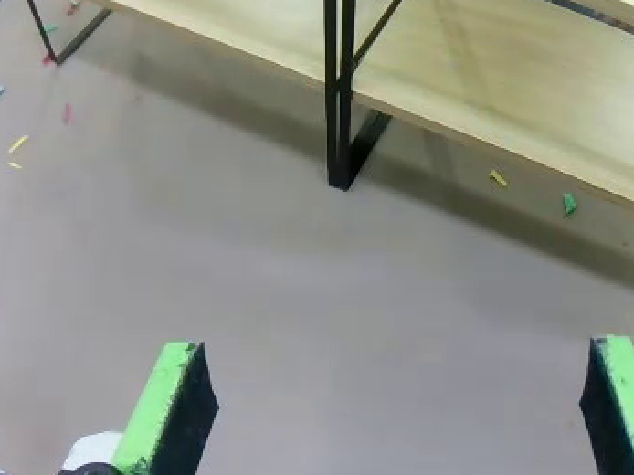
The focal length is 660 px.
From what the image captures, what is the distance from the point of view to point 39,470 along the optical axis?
565 millimetres

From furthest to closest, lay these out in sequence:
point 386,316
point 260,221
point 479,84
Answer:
point 260,221 > point 386,316 > point 479,84

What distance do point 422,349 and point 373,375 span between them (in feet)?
0.173

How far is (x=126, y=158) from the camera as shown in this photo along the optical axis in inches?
28.34

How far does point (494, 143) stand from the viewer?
0.522 m

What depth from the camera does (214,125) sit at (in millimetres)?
738

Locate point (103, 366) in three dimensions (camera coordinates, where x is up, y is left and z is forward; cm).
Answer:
(-12.6, 20.7, 61.3)

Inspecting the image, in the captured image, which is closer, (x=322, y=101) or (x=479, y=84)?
(x=479, y=84)

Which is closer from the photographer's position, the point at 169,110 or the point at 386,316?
the point at 386,316

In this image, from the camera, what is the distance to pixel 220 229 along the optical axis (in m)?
0.677

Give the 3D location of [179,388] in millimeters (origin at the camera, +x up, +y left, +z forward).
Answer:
(-29, 26, 123)

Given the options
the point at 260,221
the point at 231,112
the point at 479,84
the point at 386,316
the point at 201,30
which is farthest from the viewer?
the point at 231,112

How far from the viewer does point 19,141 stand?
2.410ft

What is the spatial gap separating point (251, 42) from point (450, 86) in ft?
0.604

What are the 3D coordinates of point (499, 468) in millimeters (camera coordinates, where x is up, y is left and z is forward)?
(-211, -160, 558)

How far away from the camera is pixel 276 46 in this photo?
0.580m

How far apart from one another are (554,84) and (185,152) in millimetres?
398

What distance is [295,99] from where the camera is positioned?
752 millimetres

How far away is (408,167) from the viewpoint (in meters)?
0.707

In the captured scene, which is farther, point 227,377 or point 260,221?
point 260,221

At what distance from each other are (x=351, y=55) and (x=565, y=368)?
0.355 meters

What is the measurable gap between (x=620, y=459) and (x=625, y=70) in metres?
0.553

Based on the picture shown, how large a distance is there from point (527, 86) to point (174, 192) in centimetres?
37.7
